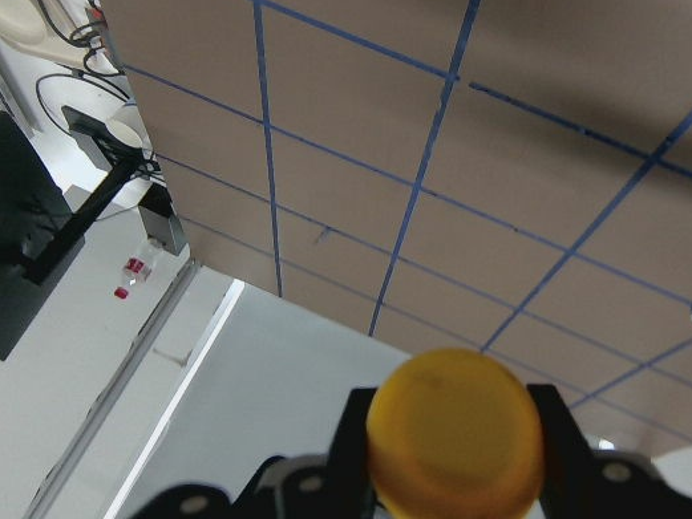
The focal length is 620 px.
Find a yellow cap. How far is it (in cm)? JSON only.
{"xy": [453, 425], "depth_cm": 13.1}
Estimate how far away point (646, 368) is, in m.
1.099
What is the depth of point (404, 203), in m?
0.949
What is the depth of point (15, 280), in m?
1.244
